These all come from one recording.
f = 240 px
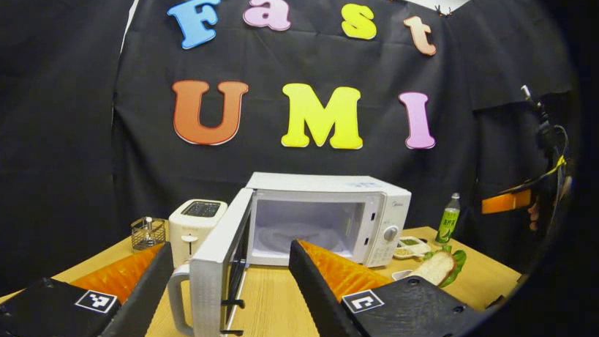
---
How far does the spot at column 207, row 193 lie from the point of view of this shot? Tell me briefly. About 0.830 meters.
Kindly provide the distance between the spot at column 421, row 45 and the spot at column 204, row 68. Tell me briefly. Close to 1.092 meters.
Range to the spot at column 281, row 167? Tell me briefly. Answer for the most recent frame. Around 0.886 meters.
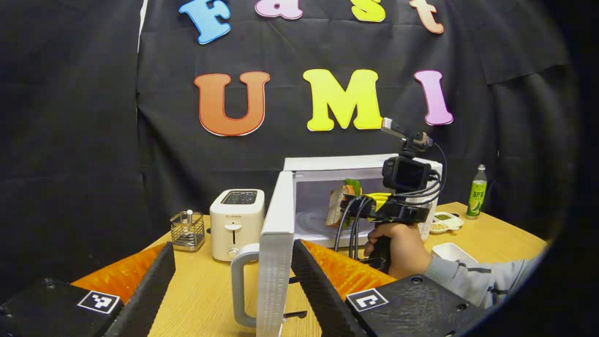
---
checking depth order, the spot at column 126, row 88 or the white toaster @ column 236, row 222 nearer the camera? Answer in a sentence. The white toaster @ column 236, row 222 is nearer the lens.
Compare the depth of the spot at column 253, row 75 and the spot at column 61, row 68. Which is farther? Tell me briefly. The spot at column 253, row 75, by depth.
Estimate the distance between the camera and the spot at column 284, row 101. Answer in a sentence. That's 0.873 meters.
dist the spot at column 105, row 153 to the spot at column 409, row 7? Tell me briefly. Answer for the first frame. Best guess: 1.782 meters.
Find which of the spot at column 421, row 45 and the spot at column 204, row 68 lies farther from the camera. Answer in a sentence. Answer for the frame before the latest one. The spot at column 421, row 45 is deeper.
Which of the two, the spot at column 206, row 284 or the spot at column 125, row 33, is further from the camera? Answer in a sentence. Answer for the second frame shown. It would be the spot at column 125, row 33.
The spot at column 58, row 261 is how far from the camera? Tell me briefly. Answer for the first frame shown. Maybe 0.426 meters.
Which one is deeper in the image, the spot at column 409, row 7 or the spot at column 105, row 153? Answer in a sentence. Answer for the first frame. The spot at column 409, row 7 is deeper.
